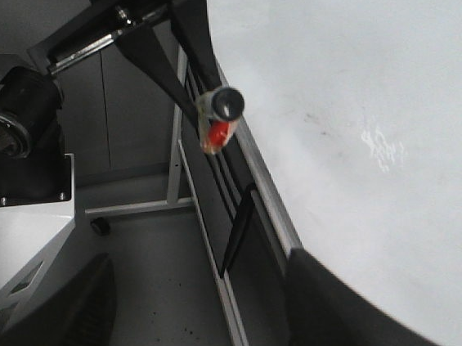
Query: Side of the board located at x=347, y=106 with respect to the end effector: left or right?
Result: right
